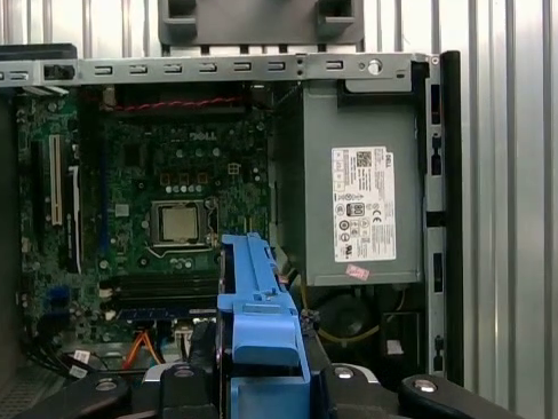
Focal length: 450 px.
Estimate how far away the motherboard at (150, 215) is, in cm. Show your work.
True span ≈ 24.2 cm
Opposite edges: (20, 218), (268, 214)
Span in pixels = √((268 − 20)² + (218 − 214)²) = 248 px
Distance = focal length × true span ÷ span in pixels = 450 × 24.2 ÷ 248 = 43.9 cm
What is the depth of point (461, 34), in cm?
46.6
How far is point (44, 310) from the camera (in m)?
0.437
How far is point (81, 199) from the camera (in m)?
0.370
